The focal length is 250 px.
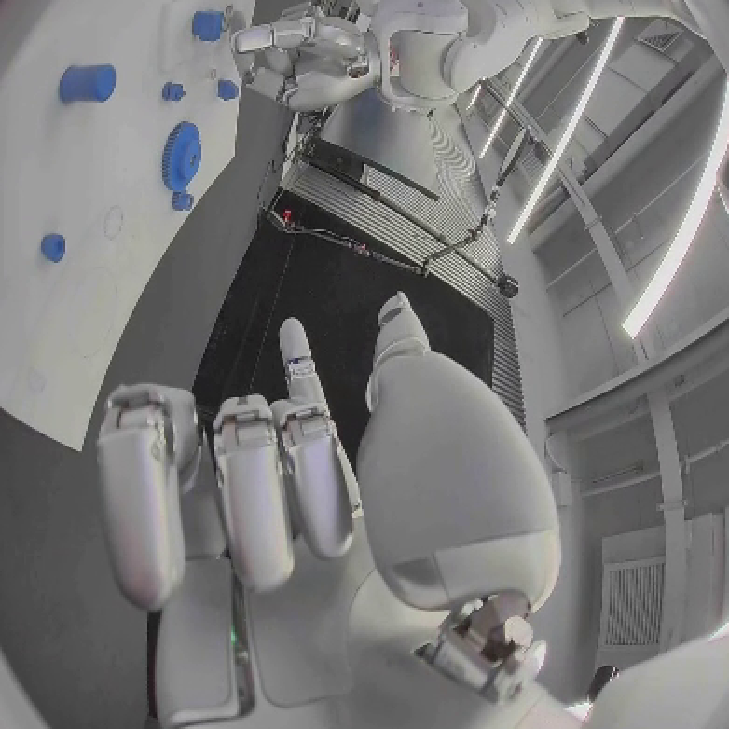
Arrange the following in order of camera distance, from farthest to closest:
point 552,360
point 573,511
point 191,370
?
1. point 552,360
2. point 573,511
3. point 191,370

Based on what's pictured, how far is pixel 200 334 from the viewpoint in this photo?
1.518ft

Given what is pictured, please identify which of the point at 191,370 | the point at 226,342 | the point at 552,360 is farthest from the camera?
the point at 552,360

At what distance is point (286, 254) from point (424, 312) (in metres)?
0.67

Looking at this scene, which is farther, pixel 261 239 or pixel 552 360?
pixel 552 360

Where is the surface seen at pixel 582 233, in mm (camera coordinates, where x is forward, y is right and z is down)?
(2153, 2586, -1264)

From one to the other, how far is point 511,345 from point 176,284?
206.2cm

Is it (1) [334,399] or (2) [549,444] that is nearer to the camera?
(1) [334,399]

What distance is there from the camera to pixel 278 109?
438 millimetres

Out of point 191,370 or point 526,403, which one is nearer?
point 191,370

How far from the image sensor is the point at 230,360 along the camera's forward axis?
85.1 centimetres

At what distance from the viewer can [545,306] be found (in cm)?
232.0

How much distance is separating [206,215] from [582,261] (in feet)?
11.14

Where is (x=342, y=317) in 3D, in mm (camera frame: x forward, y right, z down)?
(1025, -92, -154)

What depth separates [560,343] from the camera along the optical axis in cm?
224.4

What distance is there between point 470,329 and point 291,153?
43.44 inches

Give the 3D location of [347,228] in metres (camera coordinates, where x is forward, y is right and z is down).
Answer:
(1.061, -0.077, -0.488)

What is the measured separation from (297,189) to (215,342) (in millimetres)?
659

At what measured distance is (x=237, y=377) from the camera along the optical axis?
85.2 centimetres

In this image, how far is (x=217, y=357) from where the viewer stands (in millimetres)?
830

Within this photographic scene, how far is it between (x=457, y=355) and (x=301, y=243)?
2.838 feet

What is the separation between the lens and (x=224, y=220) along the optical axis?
41.0 cm

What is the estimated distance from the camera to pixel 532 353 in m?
1.95
